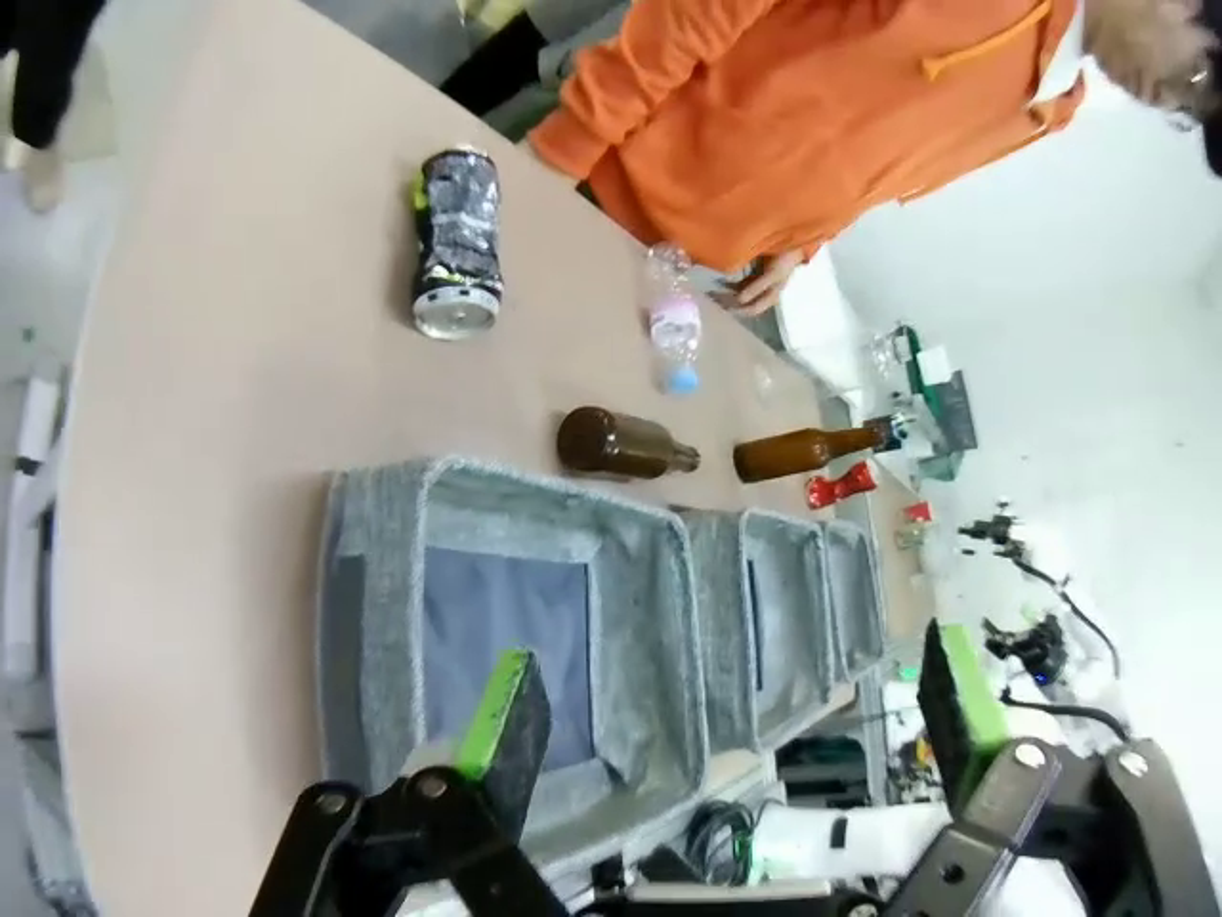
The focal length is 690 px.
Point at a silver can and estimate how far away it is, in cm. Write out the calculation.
Pixel: (461, 241)
Endpoints: (417, 244), (498, 242)
Apparent size = √((498 - 417)² + (244 - 242)²) = 81 px
Actual size ≈ 5.5 cm
Distance = focal length · actual size / apparent size = 690 · 5.5 / 81 = 46.9 cm
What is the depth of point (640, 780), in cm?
50.3
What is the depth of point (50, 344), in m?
0.891
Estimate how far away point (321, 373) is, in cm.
37.5
